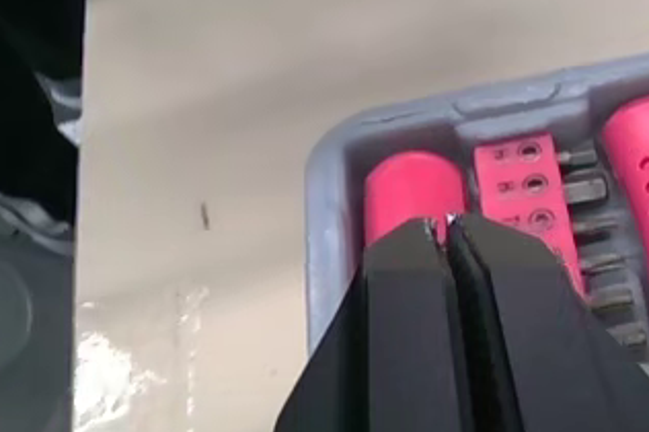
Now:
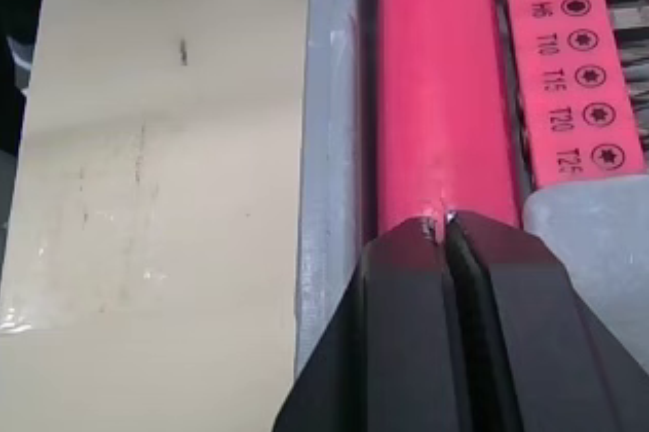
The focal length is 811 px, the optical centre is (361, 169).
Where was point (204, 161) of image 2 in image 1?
[231, 325]
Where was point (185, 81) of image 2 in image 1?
[209, 245]
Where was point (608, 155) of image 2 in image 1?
hidden
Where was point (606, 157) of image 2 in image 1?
hidden
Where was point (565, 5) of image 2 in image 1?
[526, 182]
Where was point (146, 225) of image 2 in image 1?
[187, 387]
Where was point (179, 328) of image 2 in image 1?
out of view
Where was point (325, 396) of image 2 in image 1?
on the gripper
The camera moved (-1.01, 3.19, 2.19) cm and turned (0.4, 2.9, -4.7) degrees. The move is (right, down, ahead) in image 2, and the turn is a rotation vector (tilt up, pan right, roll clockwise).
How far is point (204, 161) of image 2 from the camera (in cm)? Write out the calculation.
Match in image 1: (231, 325)
Lens distortion: small
Corrected for the turn = (231, 325) rotated by (-0.4, -2.9, 4.7) degrees = (176, 319)
Disparity in y = 319 - 161 = 158 px
Pixels from centre = 319 - 169 = 150 px
Depth = (focal length · move down - pixels from centre · move ahead) / disparity = (811 · 3.19 - 150 · 2.19) / 158 = (2587.09 - 328.5) / 158 = 2258.59 / 158 = 14.3 cm
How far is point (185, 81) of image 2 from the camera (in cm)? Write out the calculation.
Match in image 1: (209, 245)
Lens distortion: small
Corrected for the turn = (209, 245) rotated by (-0.4, -2.9, 4.7) degrees = (160, 237)
Disparity in y = 237 - 81 = 156 px
Pixels from centre = 237 - 169 = 68 px
Depth = (focal length · move down - pixels from centre · move ahead) / disparity = (811 · 3.19 - 68 · 2.19) / 156 = (2587.09 - 148.92) / 156 = 2438.17 / 156 = 15.6 cm
